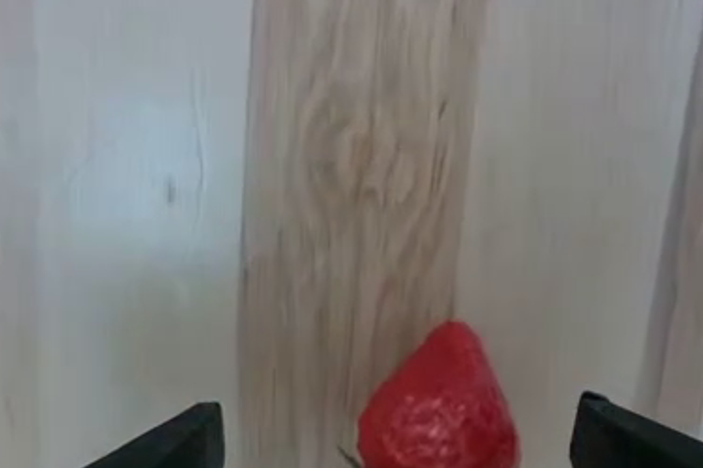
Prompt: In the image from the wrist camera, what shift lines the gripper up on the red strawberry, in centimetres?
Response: right 0.8 centimeters; down 0.2 centimeters

